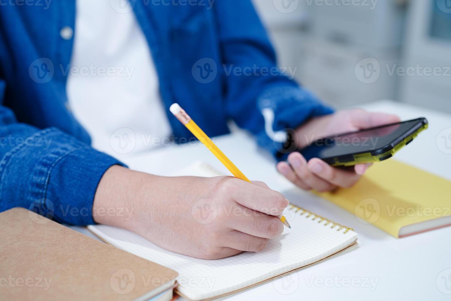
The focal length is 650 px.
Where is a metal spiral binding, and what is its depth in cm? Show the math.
Pixel: (319, 218)
Edge pixels: (288, 205), (352, 230)
Span in the image = √((352 - 288)² + (230 - 205)²) = 69 px
Actual span ≈ 7.2 cm
Depth = focal length × actual span / span in the image = 650 × 7.2 / 69 = 67.8 cm
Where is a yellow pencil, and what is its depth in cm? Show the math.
Pixel: (210, 145)
Edge pixels: (171, 105), (290, 227)
Span in the image = √((290 - 171)² + (227 - 105)²) = 170 px
Actual span ≈ 16.2 cm
Depth = focal length × actual span / span in the image = 650 × 16.2 / 170 = 61.9 cm
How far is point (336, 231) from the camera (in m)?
0.649
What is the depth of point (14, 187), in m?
0.682
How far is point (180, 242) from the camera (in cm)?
62.3
